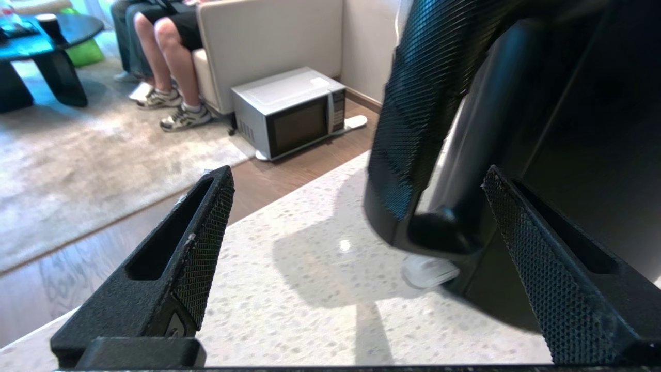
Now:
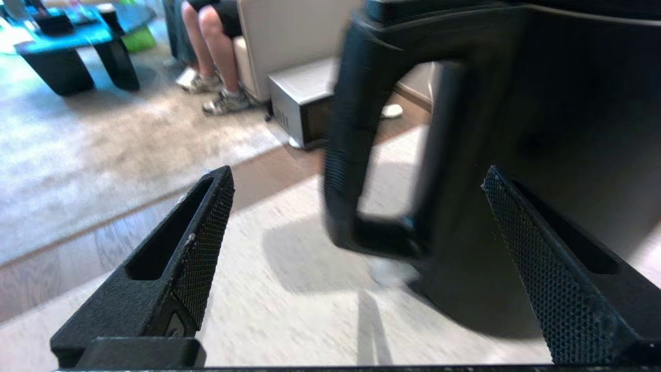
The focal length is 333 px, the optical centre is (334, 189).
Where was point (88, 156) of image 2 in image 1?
[29, 178]
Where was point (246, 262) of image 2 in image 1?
[261, 272]
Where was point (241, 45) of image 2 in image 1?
[201, 57]
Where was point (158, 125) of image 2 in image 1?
[111, 142]
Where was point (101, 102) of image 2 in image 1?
[43, 119]
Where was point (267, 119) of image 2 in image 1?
[231, 132]
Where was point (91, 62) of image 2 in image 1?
[30, 76]
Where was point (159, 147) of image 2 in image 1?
[113, 165]
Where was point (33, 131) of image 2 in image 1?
out of view
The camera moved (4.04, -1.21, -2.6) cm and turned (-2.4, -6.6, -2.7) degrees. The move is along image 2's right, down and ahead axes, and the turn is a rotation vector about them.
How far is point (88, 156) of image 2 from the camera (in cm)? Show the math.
Match in image 1: (29, 178)
Lens distortion: too large to triangulate
Estimated depth ≈ 166.8 cm
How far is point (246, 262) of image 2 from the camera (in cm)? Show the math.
Match in image 1: (261, 272)
Lens distortion: small
Without the rotation = (261, 272) rotated by (2.4, 6.6, 2.7) degrees = (297, 253)
Parallax in x = 297 − 246 = 51 px
Pixels from centre = 297 − 334 = -37 px
Depth = (focal length × move right − pixels from centre × move ahead) ÷ parallax = (333 × 4.04 − (-37) × (-2.6)) ÷ 51 = (1345.32 − 96.2) ÷ 51 = 1249.12 ÷ 51 = 24.5 cm
